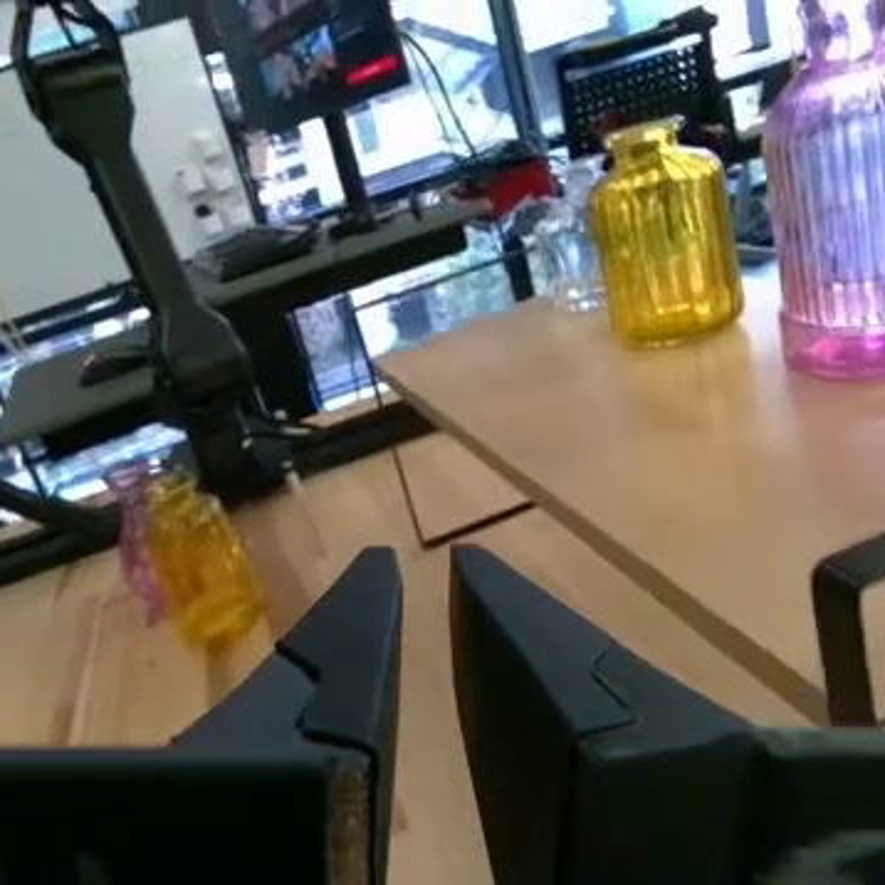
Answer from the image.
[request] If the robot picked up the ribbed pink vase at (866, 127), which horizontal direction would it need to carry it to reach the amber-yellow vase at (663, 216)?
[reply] left
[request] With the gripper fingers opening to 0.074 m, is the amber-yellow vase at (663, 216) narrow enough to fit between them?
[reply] yes
